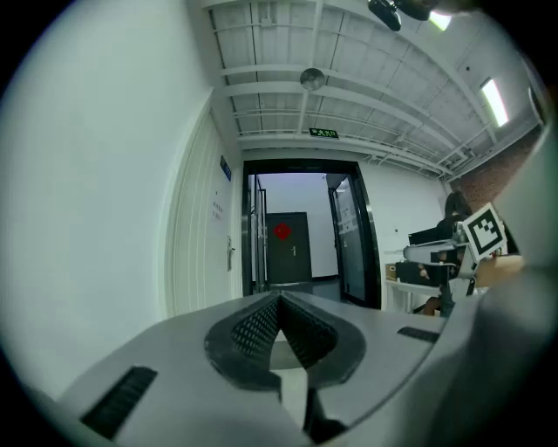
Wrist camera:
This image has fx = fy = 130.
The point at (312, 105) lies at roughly 1.33 m from the camera.
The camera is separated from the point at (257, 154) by 2.07 m.
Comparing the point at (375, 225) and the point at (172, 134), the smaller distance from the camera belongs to the point at (172, 134).
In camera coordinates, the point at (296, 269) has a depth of 4.29 m.
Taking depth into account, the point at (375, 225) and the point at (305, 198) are 3.35 m apart.
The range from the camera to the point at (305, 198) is 4.95 m.
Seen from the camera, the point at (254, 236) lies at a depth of 1.82 m.
